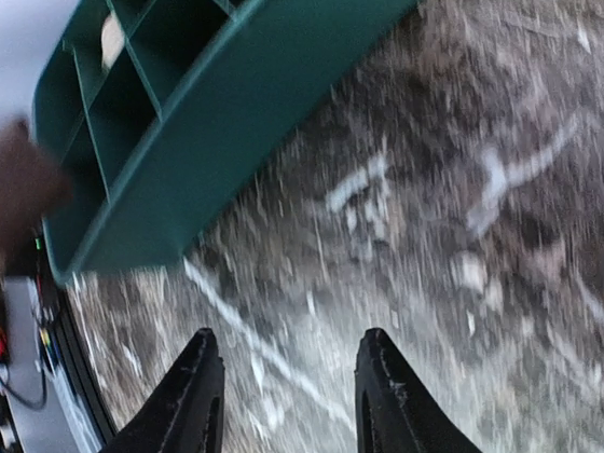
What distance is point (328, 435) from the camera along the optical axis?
0.18 meters

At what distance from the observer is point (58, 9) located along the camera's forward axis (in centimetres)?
36.8

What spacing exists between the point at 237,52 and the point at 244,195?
103 millimetres

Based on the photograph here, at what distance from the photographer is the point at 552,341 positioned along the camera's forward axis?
0.12 metres

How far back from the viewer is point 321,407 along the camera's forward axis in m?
0.18

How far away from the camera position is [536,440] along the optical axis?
0.12m

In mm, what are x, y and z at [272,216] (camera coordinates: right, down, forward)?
(-17, -6, 208)

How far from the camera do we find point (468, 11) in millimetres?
152

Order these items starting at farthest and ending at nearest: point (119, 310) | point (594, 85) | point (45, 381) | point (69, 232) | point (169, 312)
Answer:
point (45, 381) > point (119, 310) > point (169, 312) > point (69, 232) > point (594, 85)

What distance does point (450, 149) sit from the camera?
156mm

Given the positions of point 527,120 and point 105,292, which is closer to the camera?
point 527,120

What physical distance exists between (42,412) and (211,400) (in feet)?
1.89

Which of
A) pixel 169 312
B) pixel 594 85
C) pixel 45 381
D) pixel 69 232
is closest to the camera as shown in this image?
pixel 594 85

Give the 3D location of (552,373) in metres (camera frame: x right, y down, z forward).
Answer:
(0.105, 0.061, 0.122)

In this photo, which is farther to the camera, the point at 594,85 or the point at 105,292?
the point at 105,292

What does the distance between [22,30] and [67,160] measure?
0.32 m

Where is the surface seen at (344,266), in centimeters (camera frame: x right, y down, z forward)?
(2.1, 2.0, 18.1)

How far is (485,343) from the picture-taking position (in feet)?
0.46

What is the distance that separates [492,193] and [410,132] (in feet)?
0.16

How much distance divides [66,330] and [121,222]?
0.30 m

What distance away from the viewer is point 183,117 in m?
0.14

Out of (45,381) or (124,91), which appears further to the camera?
(45,381)

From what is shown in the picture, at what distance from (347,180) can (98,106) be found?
18.2 cm
